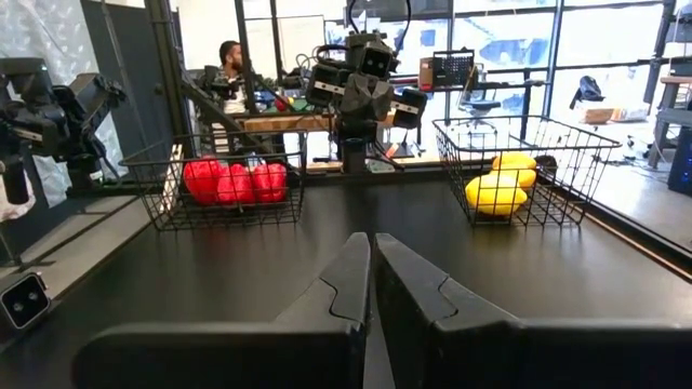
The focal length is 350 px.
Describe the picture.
A black gripper points across a dark table toward two wire baskets holding colourful items, with robot arms and a workshop behind.
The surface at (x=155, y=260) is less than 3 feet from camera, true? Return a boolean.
true
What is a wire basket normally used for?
Holding or storing items
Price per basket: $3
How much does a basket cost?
Each basket costs $3.
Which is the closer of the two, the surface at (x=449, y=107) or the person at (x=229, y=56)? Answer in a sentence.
That would be the person at (x=229, y=56).
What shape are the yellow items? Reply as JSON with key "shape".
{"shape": "oval"}
